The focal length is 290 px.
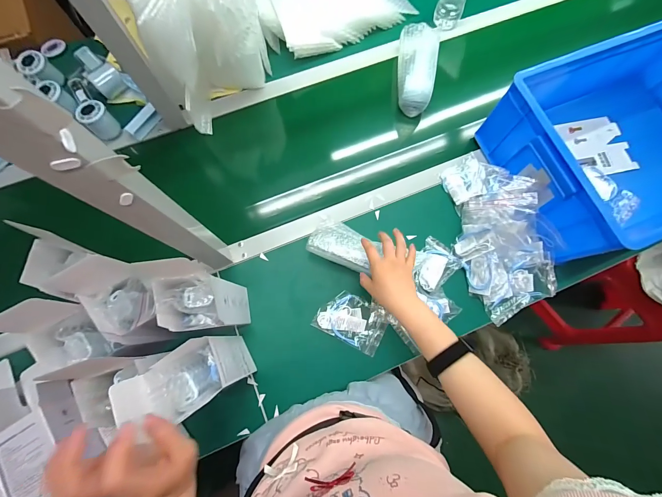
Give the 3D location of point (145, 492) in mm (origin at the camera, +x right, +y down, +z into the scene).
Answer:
(-146, 193, 232)

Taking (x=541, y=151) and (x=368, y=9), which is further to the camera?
(x=368, y=9)

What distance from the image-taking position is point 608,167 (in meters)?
0.645

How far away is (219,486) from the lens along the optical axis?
46.5cm

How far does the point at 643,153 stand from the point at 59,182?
110.1cm

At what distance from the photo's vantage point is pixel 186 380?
0.378m

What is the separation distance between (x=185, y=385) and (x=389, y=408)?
0.283 meters

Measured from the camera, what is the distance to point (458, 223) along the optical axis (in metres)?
0.614

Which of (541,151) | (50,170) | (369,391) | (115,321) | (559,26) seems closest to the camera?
(50,170)

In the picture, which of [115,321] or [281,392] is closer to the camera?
[115,321]

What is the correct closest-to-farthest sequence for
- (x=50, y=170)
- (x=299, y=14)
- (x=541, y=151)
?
1. (x=50, y=170)
2. (x=541, y=151)
3. (x=299, y=14)

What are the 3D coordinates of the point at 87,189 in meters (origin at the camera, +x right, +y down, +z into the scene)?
(-0.209, -0.051, 0.253)

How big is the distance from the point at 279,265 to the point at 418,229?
29.9 centimetres

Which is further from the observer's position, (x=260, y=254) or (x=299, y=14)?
(x=299, y=14)

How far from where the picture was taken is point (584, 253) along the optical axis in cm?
53.0

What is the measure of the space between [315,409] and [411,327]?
18.0 cm

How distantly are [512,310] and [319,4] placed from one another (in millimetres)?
768

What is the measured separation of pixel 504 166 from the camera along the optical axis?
610 millimetres

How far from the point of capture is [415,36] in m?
0.670

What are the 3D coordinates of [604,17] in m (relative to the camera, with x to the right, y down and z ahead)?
(0.938, -0.790, 1.007)

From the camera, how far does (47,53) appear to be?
26.95 inches

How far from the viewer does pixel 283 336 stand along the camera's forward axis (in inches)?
22.48

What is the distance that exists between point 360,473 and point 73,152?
1.039 ft
